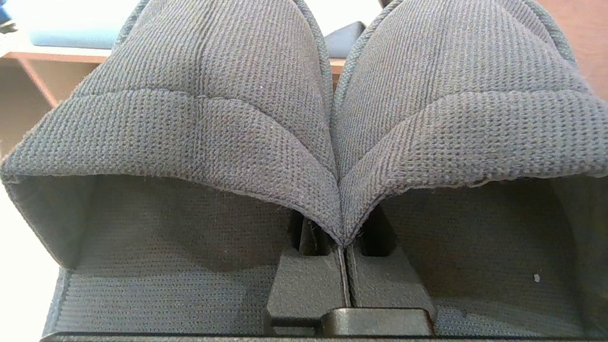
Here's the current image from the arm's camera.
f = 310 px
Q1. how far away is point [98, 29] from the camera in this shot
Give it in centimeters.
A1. around 63.1cm

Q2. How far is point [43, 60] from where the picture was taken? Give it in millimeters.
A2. around 702mm

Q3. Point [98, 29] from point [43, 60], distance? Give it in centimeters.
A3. around 19.2cm

